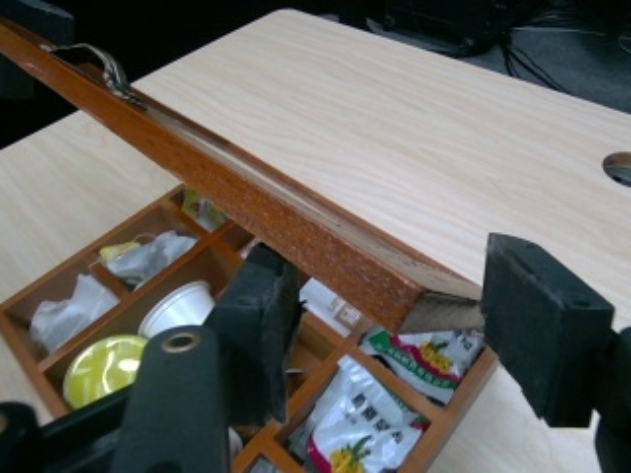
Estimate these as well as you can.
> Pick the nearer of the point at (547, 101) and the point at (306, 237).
point at (306, 237)
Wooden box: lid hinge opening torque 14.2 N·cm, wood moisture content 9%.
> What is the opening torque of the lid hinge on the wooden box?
14.2 N·cm
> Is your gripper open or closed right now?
The gripper is open, with a gap between its two dark fingers.
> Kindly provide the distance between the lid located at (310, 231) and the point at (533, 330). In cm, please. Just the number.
4.3
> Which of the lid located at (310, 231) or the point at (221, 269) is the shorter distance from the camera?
lid located at (310, 231)
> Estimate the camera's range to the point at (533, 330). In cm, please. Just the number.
7.1
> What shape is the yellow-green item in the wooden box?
Round
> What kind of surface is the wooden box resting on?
It is resting on a light wood-grain tabletop.
